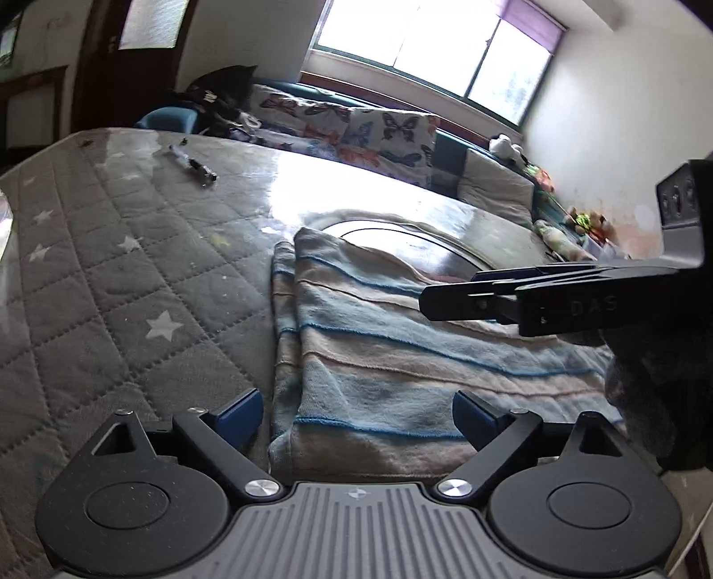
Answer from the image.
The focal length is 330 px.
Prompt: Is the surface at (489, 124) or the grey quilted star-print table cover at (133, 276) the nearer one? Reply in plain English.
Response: The grey quilted star-print table cover at (133, 276).

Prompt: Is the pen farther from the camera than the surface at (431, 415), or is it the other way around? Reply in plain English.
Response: The more distant is the pen.

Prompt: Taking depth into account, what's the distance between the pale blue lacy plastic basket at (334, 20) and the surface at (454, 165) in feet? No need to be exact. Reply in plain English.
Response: The camera can't see the pale blue lacy plastic basket from here.

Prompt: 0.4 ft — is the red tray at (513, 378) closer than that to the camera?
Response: I don't see a red tray.

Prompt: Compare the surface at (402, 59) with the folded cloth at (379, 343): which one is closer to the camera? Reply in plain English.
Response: The folded cloth at (379, 343) is nearer.

